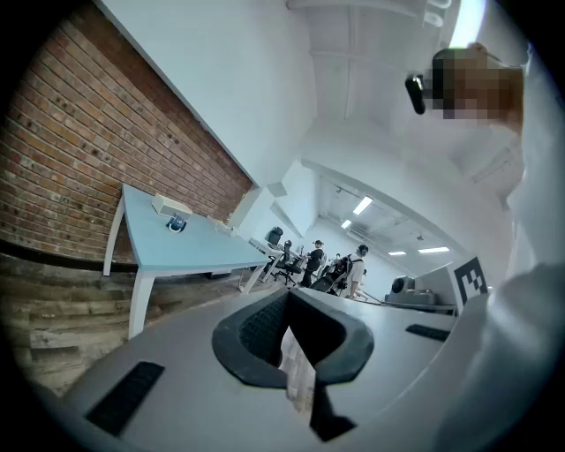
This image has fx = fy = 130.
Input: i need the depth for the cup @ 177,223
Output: That's 23.0 in.
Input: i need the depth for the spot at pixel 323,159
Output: That's 65.9 in.
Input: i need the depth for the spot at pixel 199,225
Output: That's 36.8 in.
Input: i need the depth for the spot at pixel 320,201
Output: That's 204.8 in.
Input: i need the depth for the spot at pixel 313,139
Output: That's 71.1 in.
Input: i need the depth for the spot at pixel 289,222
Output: That's 139.8 in.
